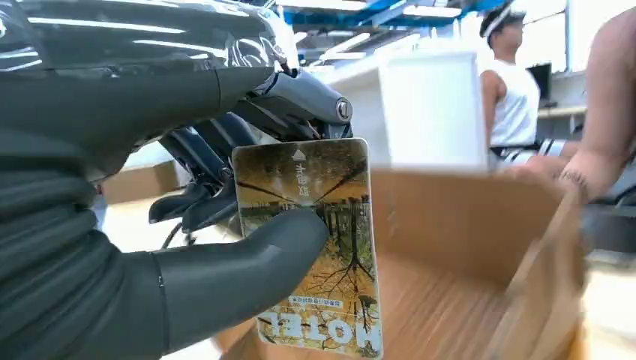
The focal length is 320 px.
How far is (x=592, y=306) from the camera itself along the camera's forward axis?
0.23 m

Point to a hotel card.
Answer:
[346,259]
